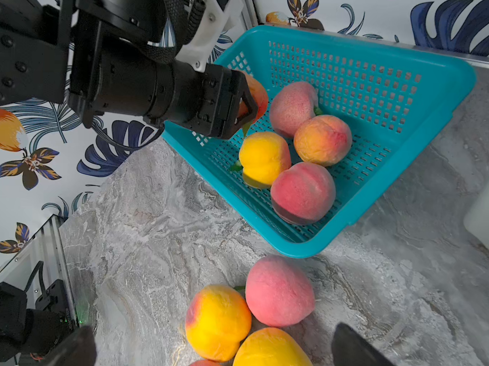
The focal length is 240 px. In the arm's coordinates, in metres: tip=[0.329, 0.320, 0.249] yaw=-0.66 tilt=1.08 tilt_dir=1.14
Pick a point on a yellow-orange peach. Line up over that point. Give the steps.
Yellow-orange peach: pixel (258, 96)
Where the gripper would land: (287, 357)
Gap right in the picture ≈ 0.012 m (measured in the arm's xy plane; from this camera angle, the point appears left of the landing spot)
Gap up in the picture ≈ 0.278 m
Picture right, in the arm's axes = (cos(yaw), sin(yaw)) = (cos(-0.66), sin(-0.66)) = (0.790, -0.613)
Picture up, in the arm's axes = (-sin(yaw), cos(yaw)) = (0.613, 0.790)
Move = gap right × picture right + gap up × picture up = 0.012 × (0.790, -0.613) + 0.278 × (0.613, 0.790) = (0.180, 0.212) m
New position = tip + move = (0.329, 0.320) + (0.180, 0.212) = (0.509, 0.532) m
Distance to move = √(0.180² + 0.212²) = 0.278 m
Lined up to begin with (within 0.02 m)? 0.278 ≥ 0.02, so no
